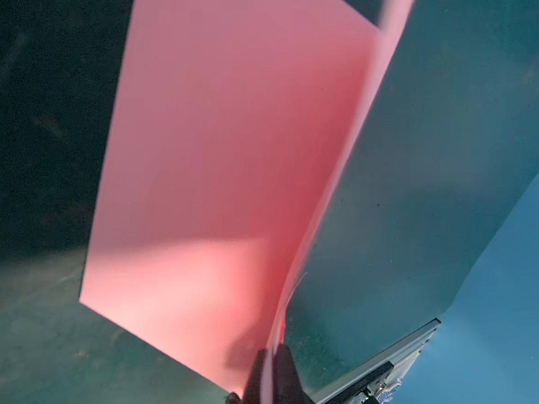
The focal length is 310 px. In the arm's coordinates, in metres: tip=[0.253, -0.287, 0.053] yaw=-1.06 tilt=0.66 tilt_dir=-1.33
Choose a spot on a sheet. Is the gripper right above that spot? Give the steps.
Sheet: at (217, 117)
Going straight down, the gripper lands at: (208, 257)
Error right in the image ~ 0.010 m
Error up in the image ~ 0.053 m
Image right, in the arm's axes = (cos(yaw), sin(yaw)) = (cos(-1.06), sin(-1.06)) = (0.489, -0.872)
Image up, in the arm's axes = (-sin(yaw), cos(yaw)) = (0.872, 0.489)
Move = error right * image right + error up * image up = 0.010 * (0.489, -0.872) + 0.053 * (0.872, 0.489) = (0.051, 0.017) m
Target = tip + move = (0.253, -0.287) + (0.051, 0.017) = (0.304, -0.270) m
Length of the move = sqrt(0.051**2 + 0.017**2) = 0.054 m
Lined up (within 0.02 m)? 0.054 >= 0.02, so no
